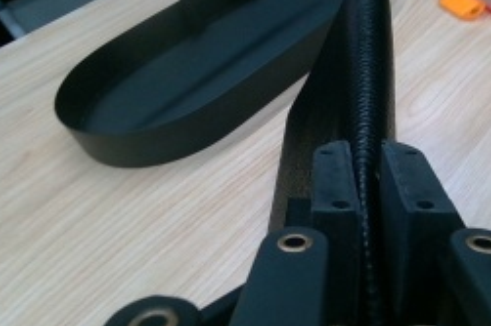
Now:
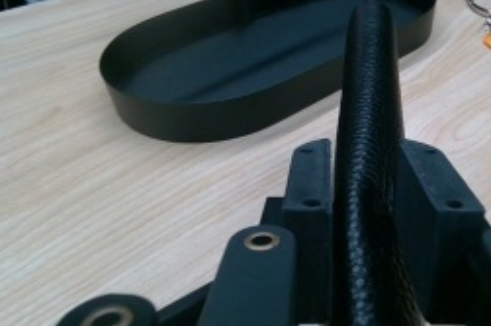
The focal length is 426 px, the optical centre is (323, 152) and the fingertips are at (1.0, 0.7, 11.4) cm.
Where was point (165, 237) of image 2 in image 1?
[133, 265]
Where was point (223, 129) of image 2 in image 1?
[182, 147]
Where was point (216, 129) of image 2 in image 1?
[174, 148]
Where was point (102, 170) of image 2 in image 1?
[73, 208]
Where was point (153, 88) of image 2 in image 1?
[116, 116]
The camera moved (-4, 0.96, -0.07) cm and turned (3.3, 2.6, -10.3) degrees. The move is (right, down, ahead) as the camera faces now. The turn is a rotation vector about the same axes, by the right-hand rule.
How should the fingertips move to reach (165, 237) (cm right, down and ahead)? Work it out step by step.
Match in image 1: (133, 265)
Lens distortion: small
Without the rotation = (133, 265) rotated by (-3.3, -2.6, 10.3) degrees = (86, 255)
Disparity in x = 86 - 165 = -79 px
Pixels from centre = 86 - 323 = -237 px
Depth = (focal length * move right - pixels from centre * move ahead) / disparity = (426 * (-4) - (-237) * (-0.07)) / (-79) = (-1704 - 16.59) / (-79) = -1720.59 / (-79) = 21.8 cm
Right of the camera = (x - centre x) * depth / focal length = (165 - 323) * 21.8 / 426 = -8.1 cm
Down from the camera = (y - centre y) * depth / focal length = (237 - 152) * 21.8 / 426 = 4.3 cm
From the fingertips = (right, down, depth) - fingertips = (-8.1, 4.3, 21.8) - (1.0, 0.7, 11.4) = (-9.1, 3.6, 10.4) cm
Between the fingers? no
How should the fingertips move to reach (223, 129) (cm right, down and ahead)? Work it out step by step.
Match in image 1: (182, 147)
Lens distortion: small
Without the rotation = (182, 147) rotated by (-3.3, -2.6, 10.3) degrees = (161, 144)
Disparity in x = 161 - 223 = -62 px
Pixels from centre = 161 - 323 = -162 px
Depth = (focal length * move right - pixels from centre * move ahead) / disparity = (426 * (-4) - (-162) * (-0.07)) / (-62) = (-1704 - 11.34) / (-62) = -1715.34 / (-62) = 27.7 cm
Right of the camera = (x - centre x) * depth / focal length = (223 - 323) * 27.7 / 426 = -6.5 cm
Down from the camera = (y - centre y) * depth / focal length = (129 - 152) * 27.7 / 426 = -1.5 cm
From the fingertips = (right, down, depth) - fingertips = (-6.5, -1.5, 27.7) - (1.0, 0.7, 11.4) = (-7.5, -2.2, 16.3) cm
Between the fingers? no
